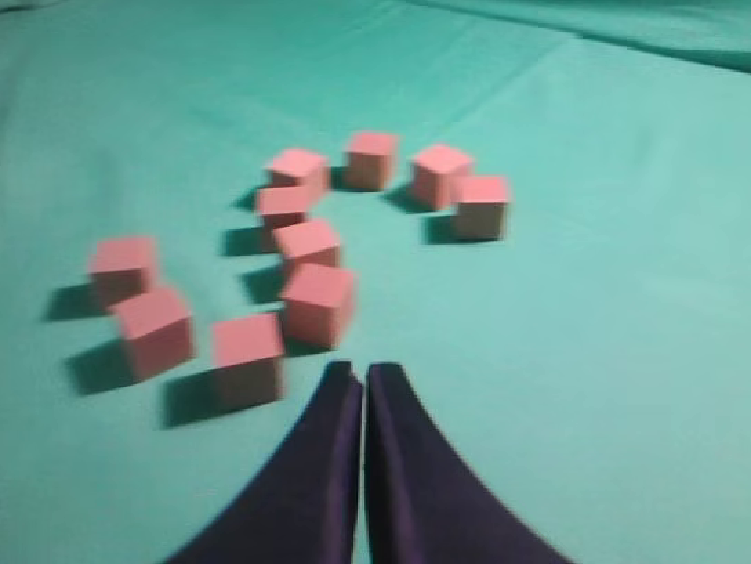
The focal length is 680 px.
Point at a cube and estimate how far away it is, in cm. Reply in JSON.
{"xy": [320, 293], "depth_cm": 34.8}
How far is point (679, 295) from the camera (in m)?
0.378
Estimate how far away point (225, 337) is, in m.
0.321
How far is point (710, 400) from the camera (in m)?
0.318
